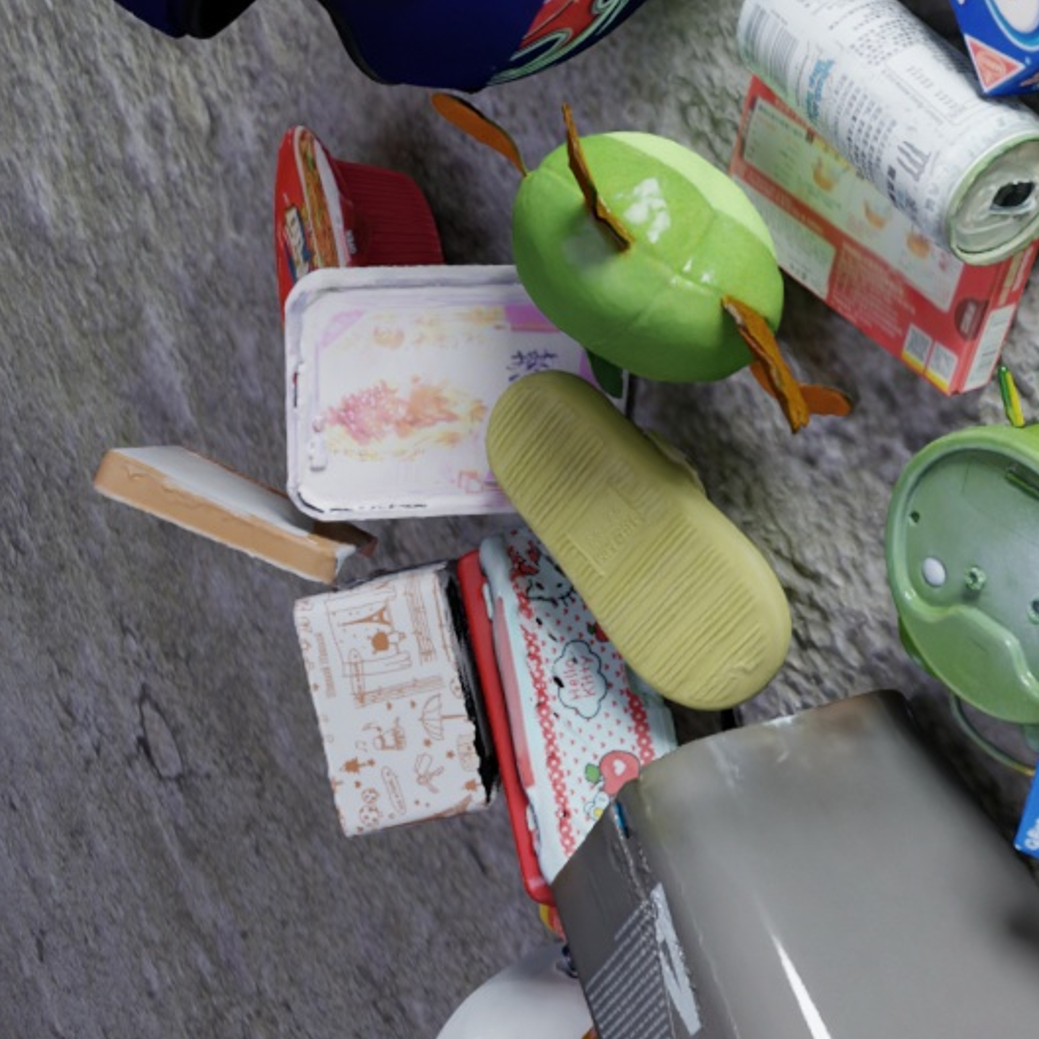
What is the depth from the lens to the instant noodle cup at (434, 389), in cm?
92.3
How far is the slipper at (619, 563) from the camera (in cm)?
87.8
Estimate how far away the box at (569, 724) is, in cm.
95.3
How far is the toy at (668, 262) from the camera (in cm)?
76.9
